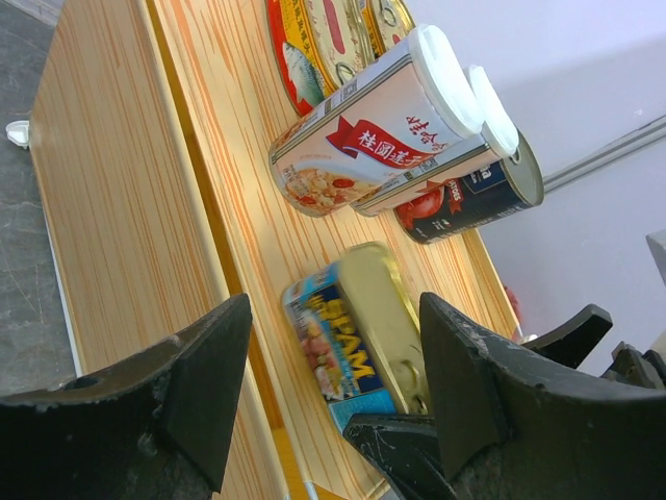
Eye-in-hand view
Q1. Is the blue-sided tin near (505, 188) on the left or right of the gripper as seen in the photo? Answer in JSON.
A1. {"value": "right"}

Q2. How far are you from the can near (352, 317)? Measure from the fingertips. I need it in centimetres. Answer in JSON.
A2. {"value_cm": 5}

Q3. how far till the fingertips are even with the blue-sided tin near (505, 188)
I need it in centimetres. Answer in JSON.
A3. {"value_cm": 15}

